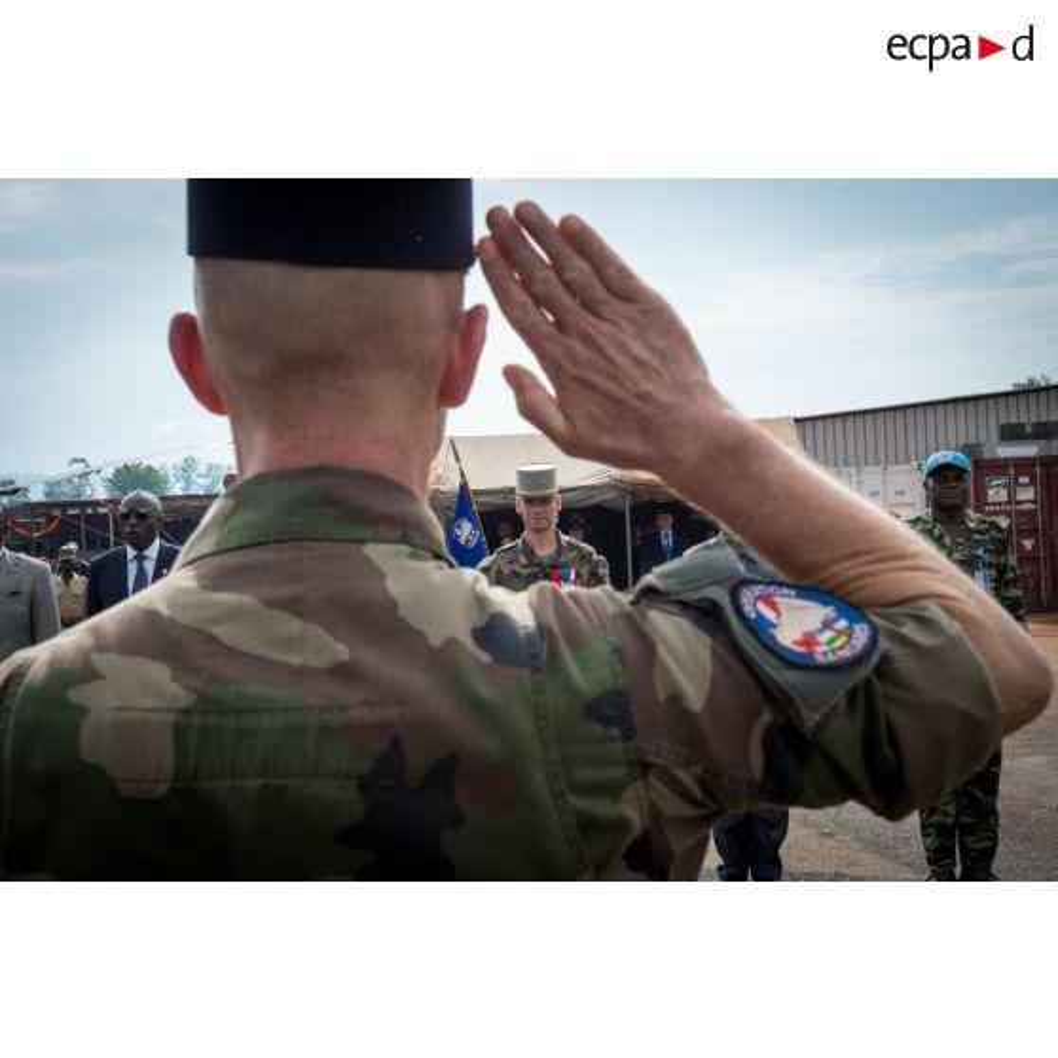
Report the depth value at the black military kepi. Report lengths in centimeters. A rough figure will do. Digits only.
101
